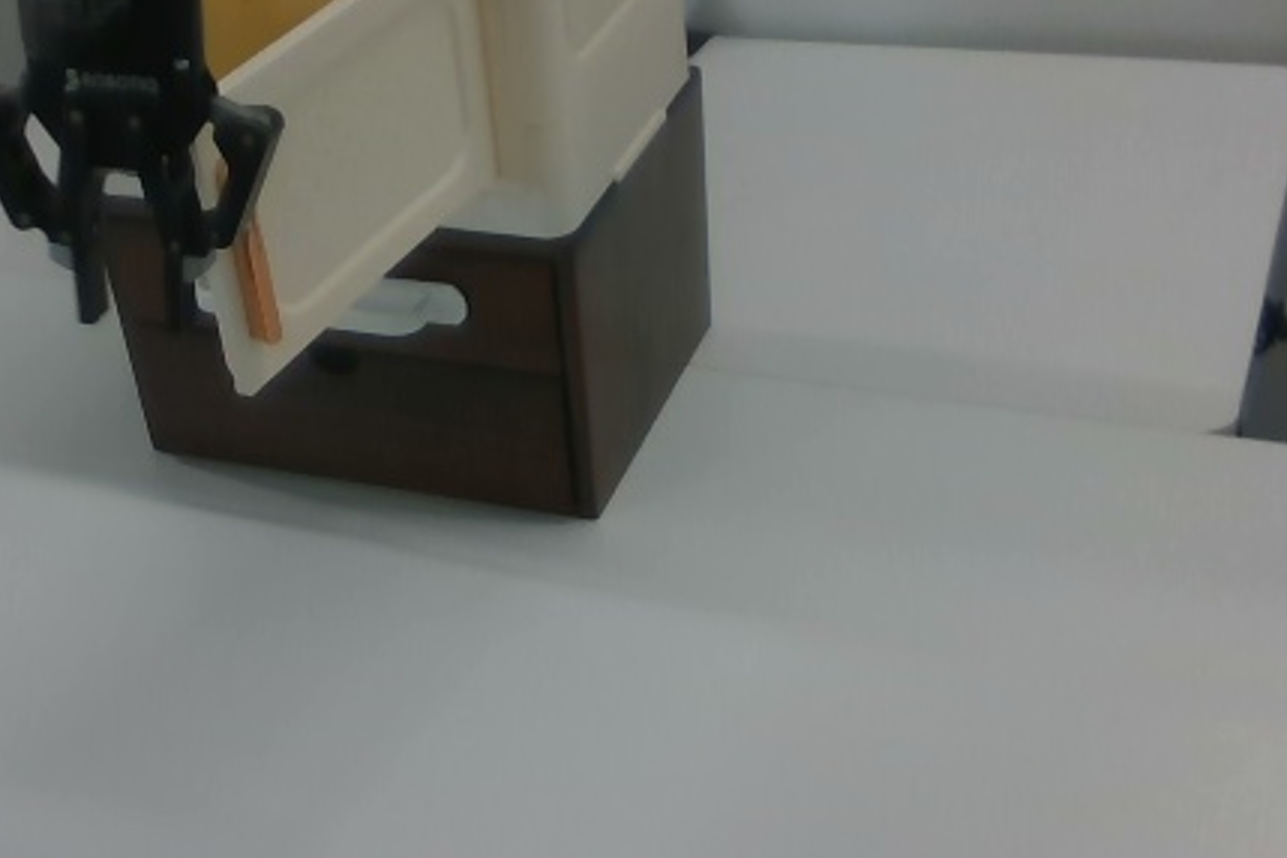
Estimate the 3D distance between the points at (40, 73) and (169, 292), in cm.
10.8
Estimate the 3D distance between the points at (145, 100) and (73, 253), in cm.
8.2
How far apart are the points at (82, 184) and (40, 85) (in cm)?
4.5
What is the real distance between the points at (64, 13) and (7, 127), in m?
0.078
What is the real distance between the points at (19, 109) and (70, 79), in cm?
3.3
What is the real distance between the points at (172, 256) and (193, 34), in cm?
9.8
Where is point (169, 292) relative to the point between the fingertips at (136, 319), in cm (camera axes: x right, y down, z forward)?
1.8, -1.1, -2.2
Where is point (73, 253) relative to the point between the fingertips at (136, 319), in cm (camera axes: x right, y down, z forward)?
-2.5, -2.8, -2.0
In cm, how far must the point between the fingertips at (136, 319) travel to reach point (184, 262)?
4.3
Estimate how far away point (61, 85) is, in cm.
76.5
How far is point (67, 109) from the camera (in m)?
0.760
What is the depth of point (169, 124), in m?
0.762
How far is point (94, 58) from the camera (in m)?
0.728
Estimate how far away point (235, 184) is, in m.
0.767
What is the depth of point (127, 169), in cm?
77.7
